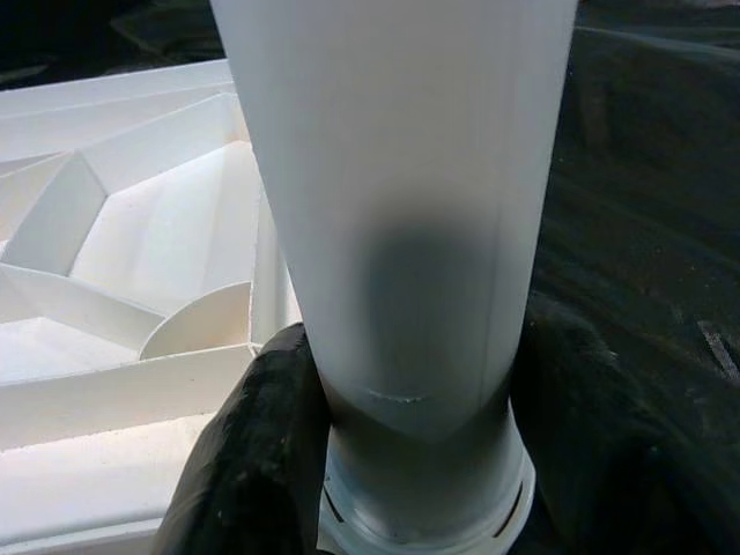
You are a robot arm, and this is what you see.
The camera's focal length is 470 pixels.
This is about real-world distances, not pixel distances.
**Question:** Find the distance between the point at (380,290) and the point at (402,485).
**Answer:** 4.2 cm

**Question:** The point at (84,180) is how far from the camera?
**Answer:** 24.6 cm

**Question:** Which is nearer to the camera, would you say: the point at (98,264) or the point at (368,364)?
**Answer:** The point at (368,364)

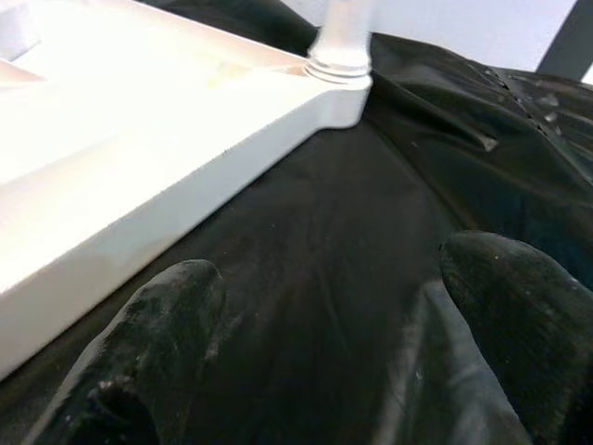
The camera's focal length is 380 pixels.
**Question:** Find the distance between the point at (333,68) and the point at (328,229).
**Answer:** 15.4 cm

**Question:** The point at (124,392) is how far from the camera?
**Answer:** 5.7 cm

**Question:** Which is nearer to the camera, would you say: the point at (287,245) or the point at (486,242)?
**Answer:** The point at (486,242)

